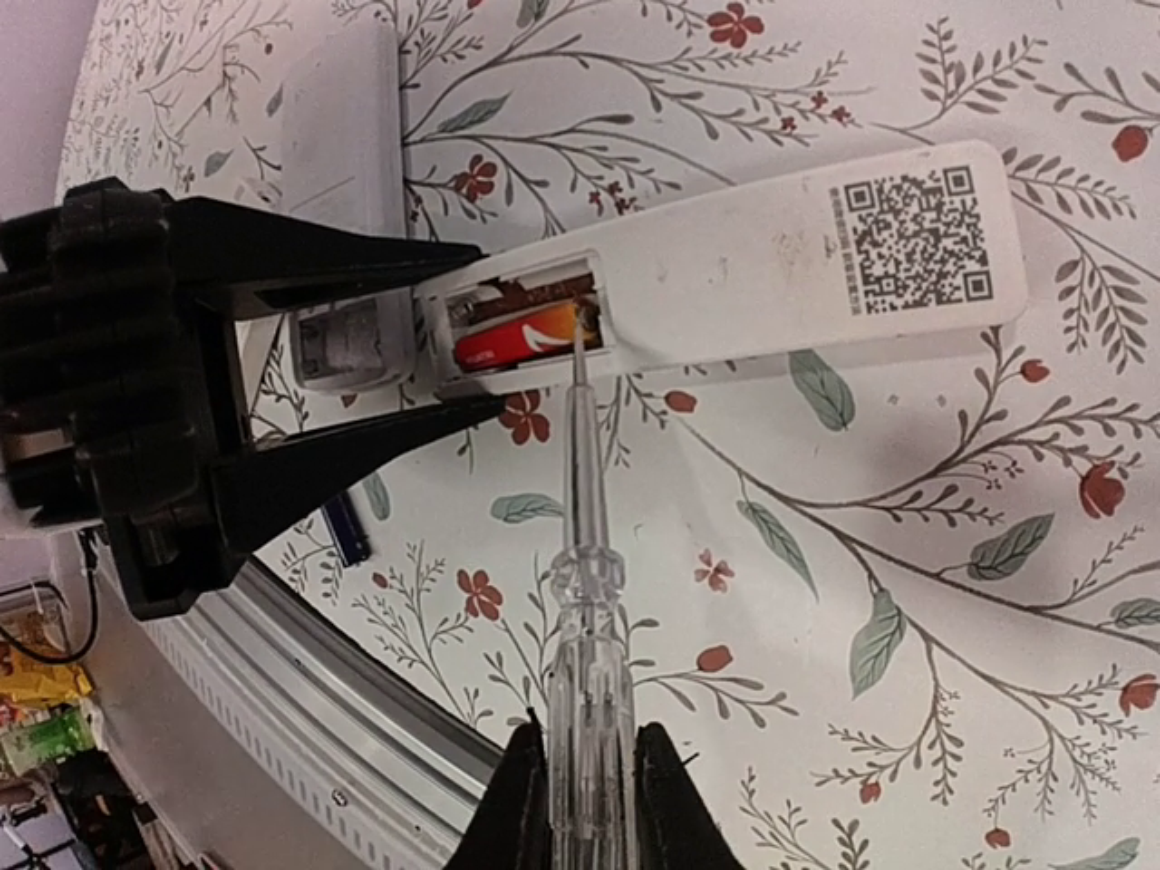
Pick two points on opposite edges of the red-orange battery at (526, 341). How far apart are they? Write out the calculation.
Actual size ≈ 1.1 cm
Endpoints: (520, 315), (531, 357)
Size in the image = √((531 - 520)² + (357 - 315)²) = 43 px
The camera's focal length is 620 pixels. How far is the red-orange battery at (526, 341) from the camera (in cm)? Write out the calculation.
Distance = focal length × actual size / size in the image = 620 × 1.1 / 43 = 15.9 cm
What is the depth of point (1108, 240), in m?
0.097
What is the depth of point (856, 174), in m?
0.103
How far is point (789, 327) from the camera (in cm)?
11.6
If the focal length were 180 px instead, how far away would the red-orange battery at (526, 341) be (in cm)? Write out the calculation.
Distance = focal length × actual size / size in the image = 180 × 1.1 / 43 = 4.6 cm
